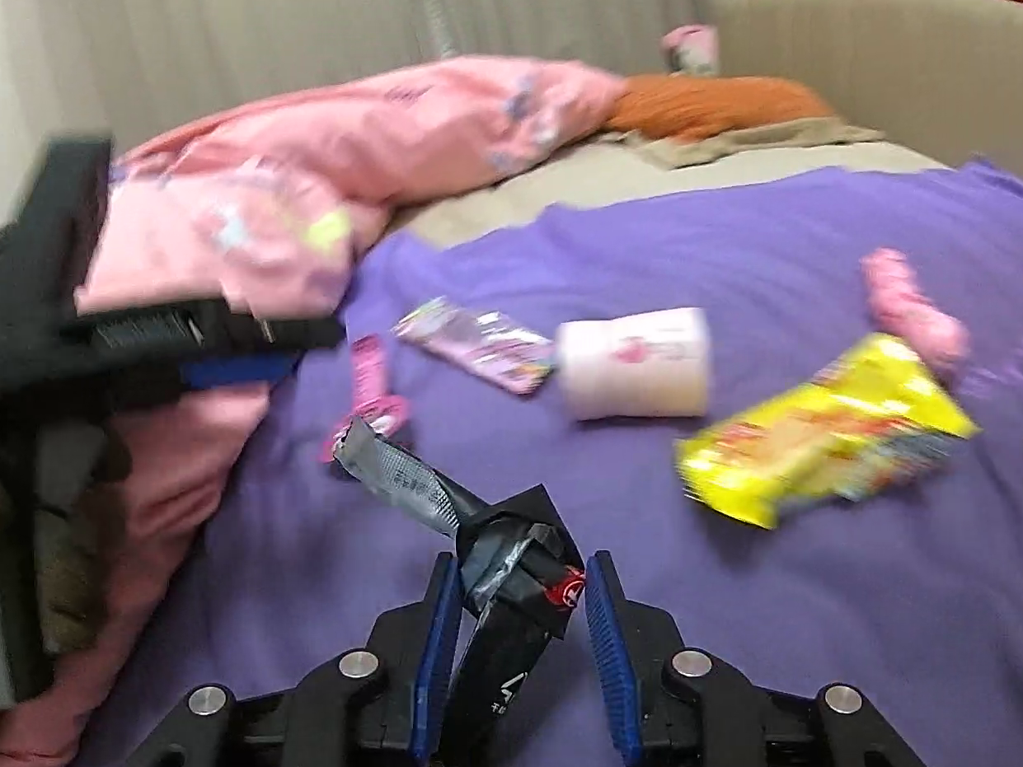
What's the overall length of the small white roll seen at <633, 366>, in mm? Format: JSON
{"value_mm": 69}
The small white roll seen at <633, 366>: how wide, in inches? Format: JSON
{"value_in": 1.9}
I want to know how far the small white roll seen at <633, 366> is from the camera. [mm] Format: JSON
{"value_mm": 223}
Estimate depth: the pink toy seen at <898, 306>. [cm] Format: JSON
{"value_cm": 23.0}
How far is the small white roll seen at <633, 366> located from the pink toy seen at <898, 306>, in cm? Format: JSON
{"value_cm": 17.6}
